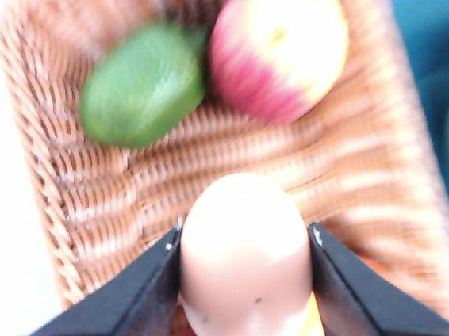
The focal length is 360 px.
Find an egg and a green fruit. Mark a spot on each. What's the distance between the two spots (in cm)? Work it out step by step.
Egg: pixel (247, 280), depth: about 10.2 cm
Green fruit: pixel (146, 86), depth: about 18.6 cm
Gap in the image plane: about 8.7 cm
Depth gap = 18.6 - 10.2 = 8.4 cm
Total distance = sqrt(gap in the image plane^2 + depth gap^2) = sqrt(8.7^2 + 8.4^2) = 12.1 cm
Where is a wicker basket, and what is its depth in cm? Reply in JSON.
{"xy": [354, 162], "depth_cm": 22.1}
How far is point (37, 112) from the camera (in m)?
0.18
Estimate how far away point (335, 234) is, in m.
0.24
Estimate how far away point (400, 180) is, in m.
0.19
